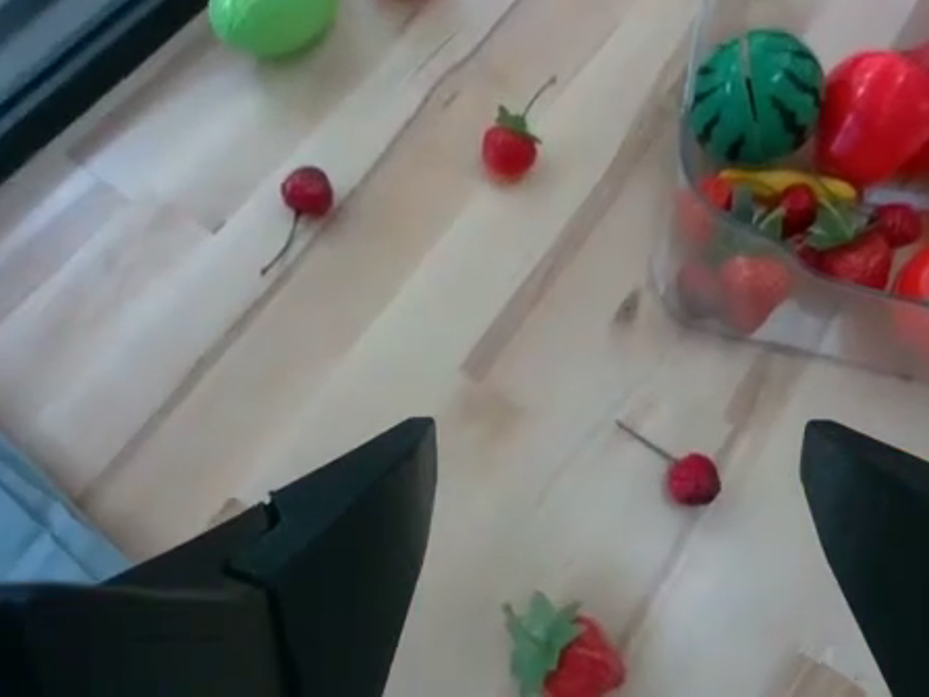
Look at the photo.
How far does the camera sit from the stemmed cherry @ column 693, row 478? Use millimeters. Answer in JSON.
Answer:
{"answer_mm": 274}
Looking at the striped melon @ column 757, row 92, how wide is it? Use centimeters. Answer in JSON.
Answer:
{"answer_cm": 5.5}
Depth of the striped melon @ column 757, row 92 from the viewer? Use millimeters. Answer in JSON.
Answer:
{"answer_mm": 290}
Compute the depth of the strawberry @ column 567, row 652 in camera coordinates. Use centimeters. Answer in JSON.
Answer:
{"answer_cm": 24.2}
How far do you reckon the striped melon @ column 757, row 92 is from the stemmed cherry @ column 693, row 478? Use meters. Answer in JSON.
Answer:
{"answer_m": 0.167}
